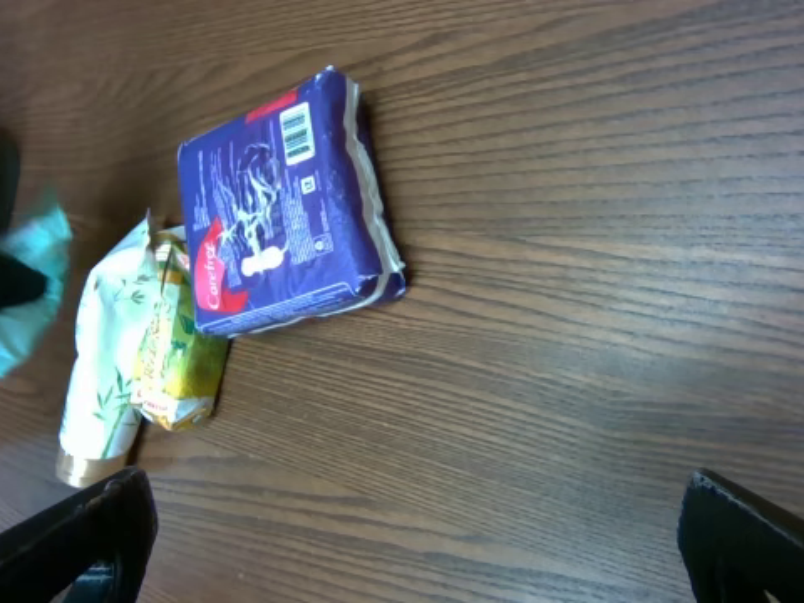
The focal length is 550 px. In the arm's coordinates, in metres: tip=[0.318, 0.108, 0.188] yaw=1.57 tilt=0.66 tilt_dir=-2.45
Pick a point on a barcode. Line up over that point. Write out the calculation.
Barcode: at (297, 136)
Where the gripper would land: (591, 390)
Offset right in the picture ≈ -0.144 m
Offset up in the picture ≈ 0.135 m
Picture right, in the arm's axes = (cos(yaw), sin(yaw)) = (cos(1.57), sin(1.57)) = (0.001, 1.000)
Picture up, in the arm's axes = (-sin(yaw), cos(yaw)) = (-1.000, 0.001)
Move = offset right × picture right + offset up × picture up = -0.144 × (0.001, 1.000) + 0.135 × (-1.000, 0.001) = (-0.135, -0.144) m
New position = tip + move = (0.318, 0.108) + (-0.135, -0.144) = (0.183, -0.036) m
Distance to move = √((-0.135)² + (-0.144)²) = 0.197 m
Already lined up (within 0.02 m)? 0.197 ≥ 0.02, so no
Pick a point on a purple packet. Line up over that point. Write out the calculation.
Purple packet: at (290, 243)
Where the gripper would land: (591, 390)
Offset right in the picture ≈ -0.147 m
Offset up in the picture ≈ 0.076 m
Picture right, in the arm's axes = (cos(yaw), sin(yaw)) = (cos(1.57), sin(1.57)) = (0.001, 1.000)
Picture up, in the arm's axes = (-sin(yaw), cos(yaw)) = (-1.000, 0.001)
Move = offset right × picture right + offset up × picture up = -0.147 × (0.001, 1.000) + 0.076 × (-1.000, 0.001) = (-0.076, -0.147) m
New position = tip + move = (0.318, 0.108) + (-0.076, -0.147) = (0.242, -0.039) m
Distance to move = √((-0.076)² + (-0.147)²) = 0.165 m
Already lined up (within 0.02 m)? 0.165 ≥ 0.02, so no
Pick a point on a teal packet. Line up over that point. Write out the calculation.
Teal packet: at (7, 329)
Where the gripper would land: (591, 390)
Offset right in the picture ≈ -0.357 m
Offset up in the picture ≈ 0.030 m
Picture right, in the arm's axes = (cos(yaw), sin(yaw)) = (cos(1.57), sin(1.57)) = (0.001, 1.000)
Picture up, in the arm's axes = (-sin(yaw), cos(yaw)) = (-1.000, 0.001)
Move = offset right × picture right + offset up × picture up = -0.357 × (0.001, 1.000) + 0.030 × (-1.000, 0.001) = (-0.030, -0.357) m
New position = tip + move = (0.318, 0.108) + (-0.030, -0.357) = (0.288, -0.249) m
Distance to move = √((-0.030)² + (-0.357)²) = 0.358 m
Already lined up (within 0.02 m)? 0.358 ≥ 0.02, so no
